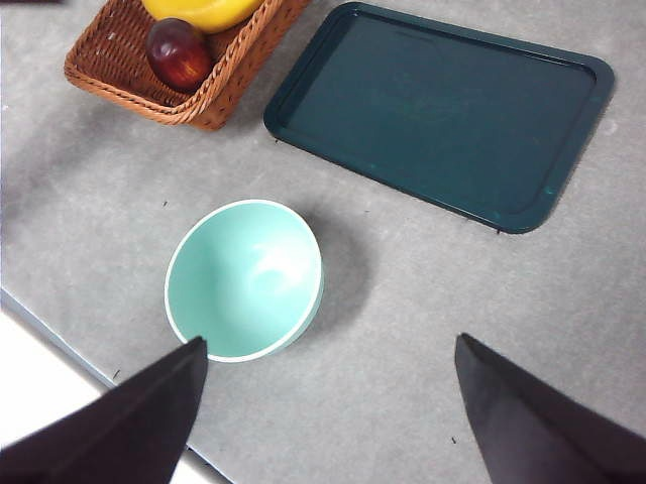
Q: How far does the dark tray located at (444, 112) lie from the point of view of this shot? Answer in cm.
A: Estimated at 38.8 cm.
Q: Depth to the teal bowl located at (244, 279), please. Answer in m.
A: Roughly 0.382 m.
